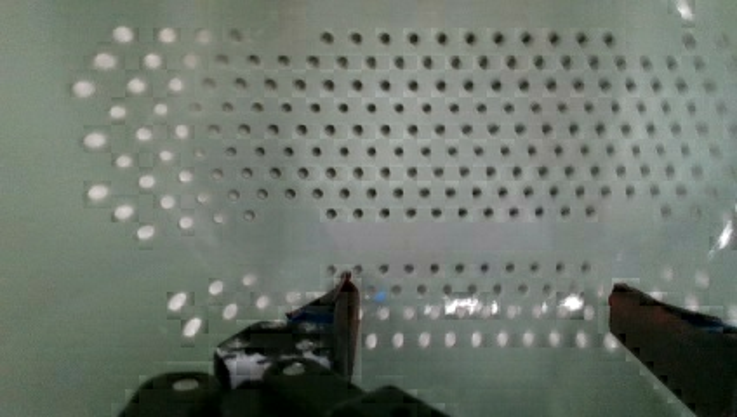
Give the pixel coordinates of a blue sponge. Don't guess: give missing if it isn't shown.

missing

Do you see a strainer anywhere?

Yep

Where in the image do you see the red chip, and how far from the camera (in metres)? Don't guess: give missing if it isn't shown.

missing

